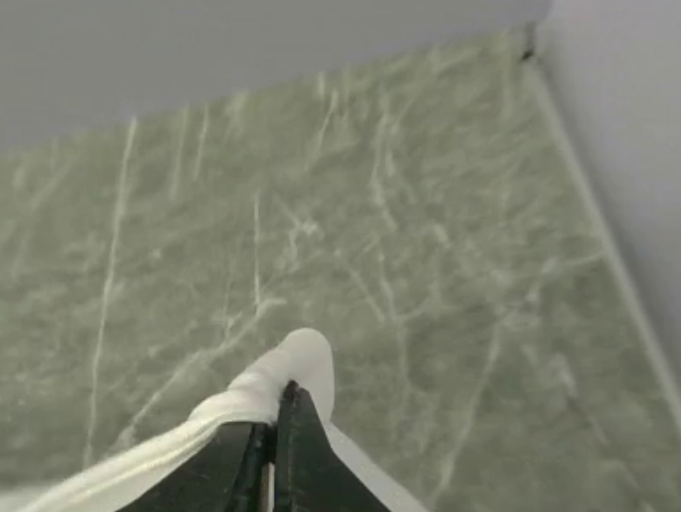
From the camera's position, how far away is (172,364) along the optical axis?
49.5 centimetres

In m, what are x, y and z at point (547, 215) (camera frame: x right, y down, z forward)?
(0.155, -0.030, 0.538)

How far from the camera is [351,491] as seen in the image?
8.8cm

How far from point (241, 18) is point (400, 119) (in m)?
0.148

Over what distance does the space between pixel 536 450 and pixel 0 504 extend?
0.368 metres

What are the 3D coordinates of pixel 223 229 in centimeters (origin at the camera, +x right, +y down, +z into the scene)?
(-9.2, -2.0, 54.3)

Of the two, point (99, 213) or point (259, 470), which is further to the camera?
point (99, 213)

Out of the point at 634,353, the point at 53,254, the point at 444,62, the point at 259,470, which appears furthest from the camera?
the point at 444,62

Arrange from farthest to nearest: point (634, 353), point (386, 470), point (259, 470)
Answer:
point (634, 353), point (386, 470), point (259, 470)

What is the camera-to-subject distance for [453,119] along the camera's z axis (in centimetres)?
58.0

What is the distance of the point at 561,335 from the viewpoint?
1.627ft

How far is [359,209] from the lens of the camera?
1.793ft

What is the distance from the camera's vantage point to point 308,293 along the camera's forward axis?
51.6 cm

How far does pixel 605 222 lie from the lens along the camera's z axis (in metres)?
0.535

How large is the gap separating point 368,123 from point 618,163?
19.5 cm

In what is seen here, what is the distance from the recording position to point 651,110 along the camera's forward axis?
0.488 m

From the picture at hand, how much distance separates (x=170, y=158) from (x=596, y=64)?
34.1cm

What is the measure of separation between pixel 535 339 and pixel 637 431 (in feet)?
0.294

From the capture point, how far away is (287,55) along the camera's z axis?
1.918ft

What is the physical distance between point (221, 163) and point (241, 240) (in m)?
0.073

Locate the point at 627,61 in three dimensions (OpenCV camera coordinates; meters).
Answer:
(0.199, -0.134, 0.507)

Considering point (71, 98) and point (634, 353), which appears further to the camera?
point (71, 98)

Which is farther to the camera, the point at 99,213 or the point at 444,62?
the point at 444,62
